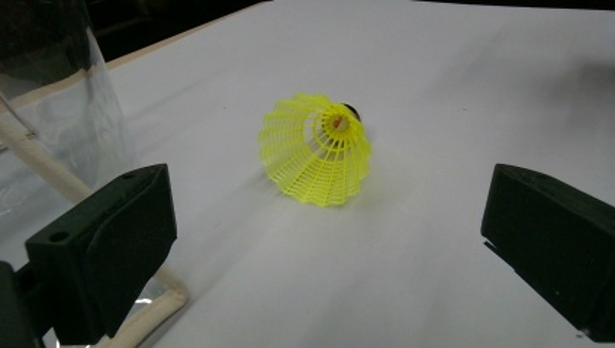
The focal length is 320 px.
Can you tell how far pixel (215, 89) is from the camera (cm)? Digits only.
31
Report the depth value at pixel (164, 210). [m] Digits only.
0.08
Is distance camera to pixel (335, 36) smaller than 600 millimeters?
Yes
